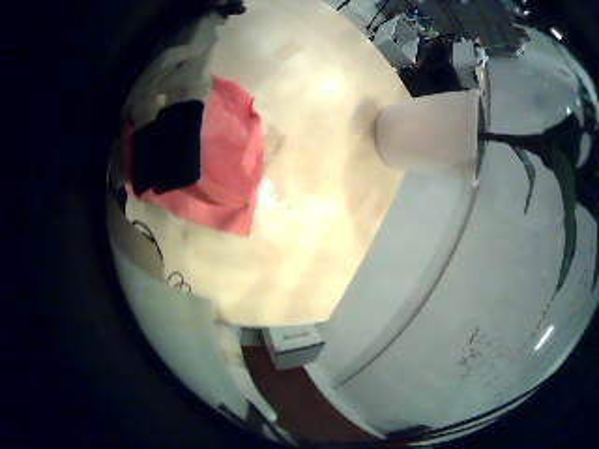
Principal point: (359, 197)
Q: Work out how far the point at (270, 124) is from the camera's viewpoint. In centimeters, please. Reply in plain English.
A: The point at (270, 124) is at a depth of 17.8 cm.
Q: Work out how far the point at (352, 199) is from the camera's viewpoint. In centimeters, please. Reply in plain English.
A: The point at (352, 199) is at a depth of 31.7 cm.
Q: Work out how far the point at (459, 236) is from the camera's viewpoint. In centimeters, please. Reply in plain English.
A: The point at (459, 236) is at a depth of 59.6 cm.
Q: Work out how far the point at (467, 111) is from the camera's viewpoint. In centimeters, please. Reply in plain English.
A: The point at (467, 111) is at a depth of 14.8 cm.
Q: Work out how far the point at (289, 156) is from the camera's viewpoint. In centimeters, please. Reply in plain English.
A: The point at (289, 156) is at a depth of 21.0 cm.
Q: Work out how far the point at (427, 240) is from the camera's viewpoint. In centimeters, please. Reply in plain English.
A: The point at (427, 240) is at a depth of 69.1 cm.
